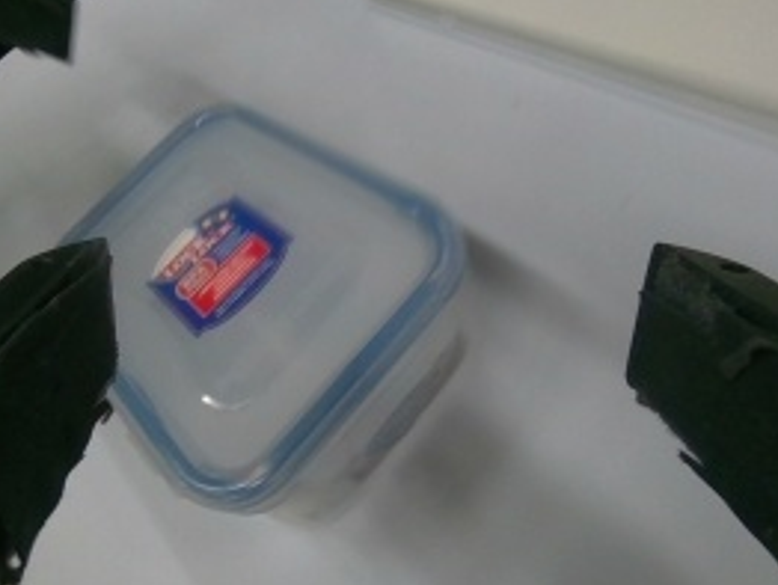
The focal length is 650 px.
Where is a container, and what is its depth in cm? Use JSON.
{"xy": [289, 262], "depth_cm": 16.9}
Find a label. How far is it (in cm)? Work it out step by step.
Location: (218, 265)
Endpoints: (173, 308), (263, 218)
Apparent span = √((263 − 173)² + (308 − 218)²) = 127 px
True span ≈ 3.5 cm
Distance = focal length × true span ÷ apparent span = 650 × 3.5 ÷ 127 = 17.9 cm
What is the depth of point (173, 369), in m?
0.17
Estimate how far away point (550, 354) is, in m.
0.18
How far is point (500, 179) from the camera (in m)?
0.22
